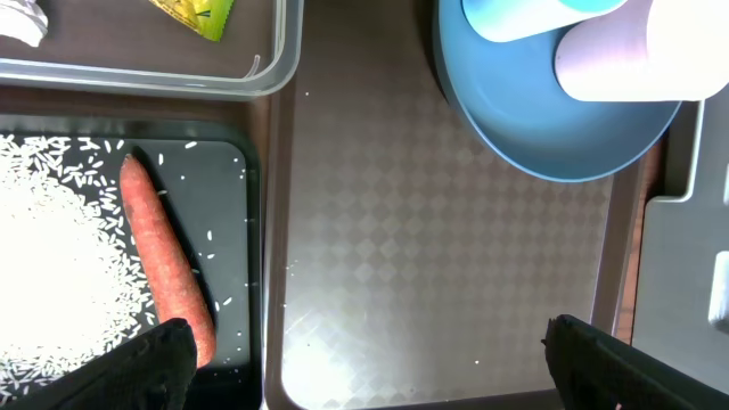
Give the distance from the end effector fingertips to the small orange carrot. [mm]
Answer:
167 mm
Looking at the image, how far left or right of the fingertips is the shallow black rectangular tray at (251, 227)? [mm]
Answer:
76 mm to the left
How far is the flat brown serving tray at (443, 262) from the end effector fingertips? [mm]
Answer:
197 mm
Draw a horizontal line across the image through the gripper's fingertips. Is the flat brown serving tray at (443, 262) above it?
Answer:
yes
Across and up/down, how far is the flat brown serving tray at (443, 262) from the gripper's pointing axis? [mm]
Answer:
59 mm to the right, 92 mm down
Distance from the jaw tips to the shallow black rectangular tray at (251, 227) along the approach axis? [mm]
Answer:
142 mm
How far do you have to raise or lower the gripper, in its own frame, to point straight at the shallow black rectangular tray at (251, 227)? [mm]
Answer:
48 mm down
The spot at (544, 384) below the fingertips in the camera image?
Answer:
yes
